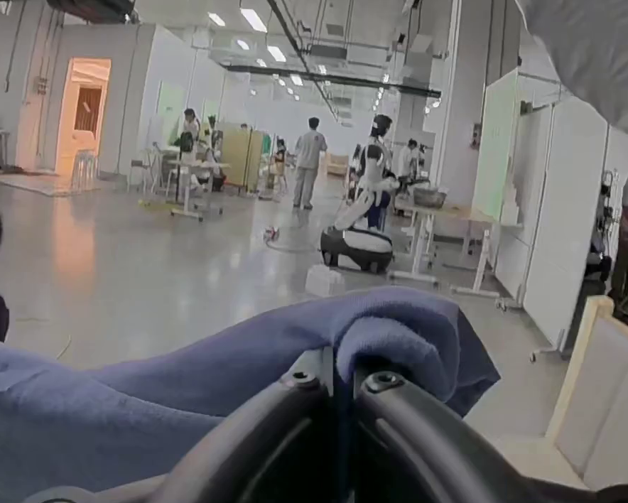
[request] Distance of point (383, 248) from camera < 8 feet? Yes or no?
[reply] No
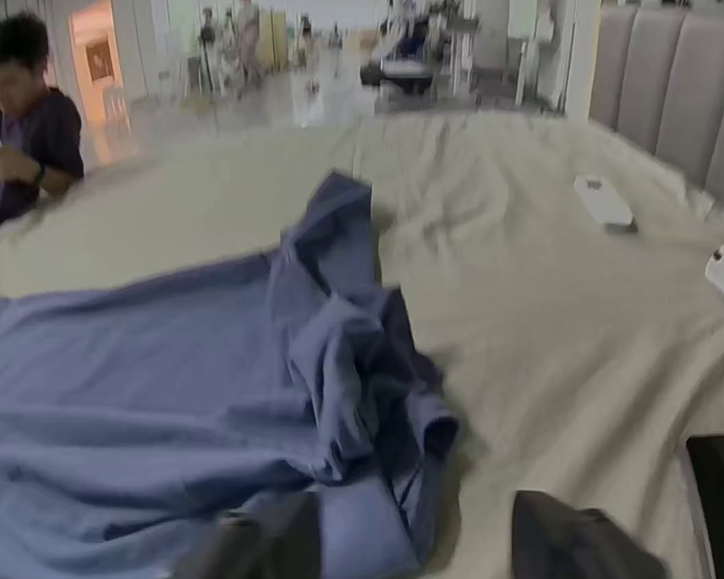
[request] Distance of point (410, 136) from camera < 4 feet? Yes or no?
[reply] Yes
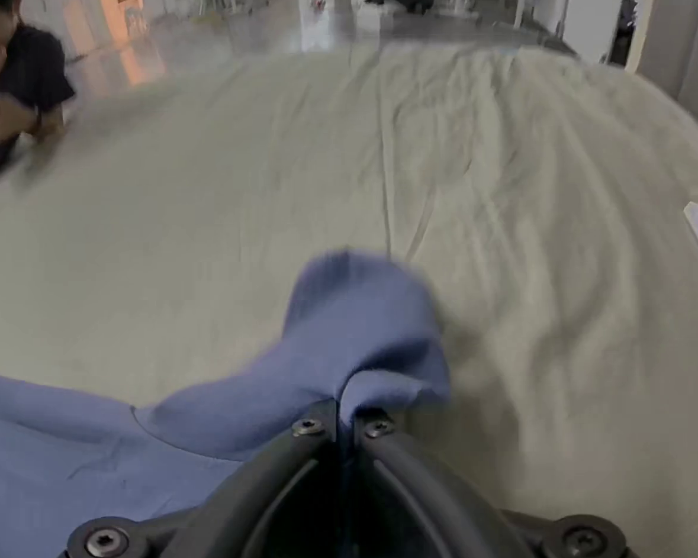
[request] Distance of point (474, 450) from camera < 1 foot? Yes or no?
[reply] Yes
